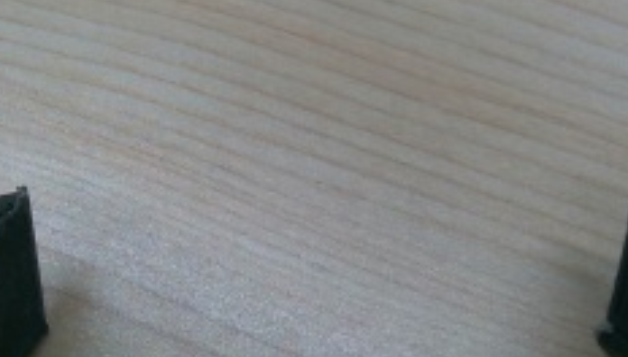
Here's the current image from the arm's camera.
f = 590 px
**Quick one: pixel <366, 209> nearer the lens than pixel <326, 1>?**
yep

**Quick one: pixel <82, 239> nearer the lens than pixel <190, 25>?**
yep

**Give me the depth of pixel <20, 52>.**
11.7 cm

**From where this photo was taken, how far away is pixel <545, 298>?**
10.2 cm

**What's the distance between pixel <190, 25> and pixel <82, 239>?**
5.1 cm

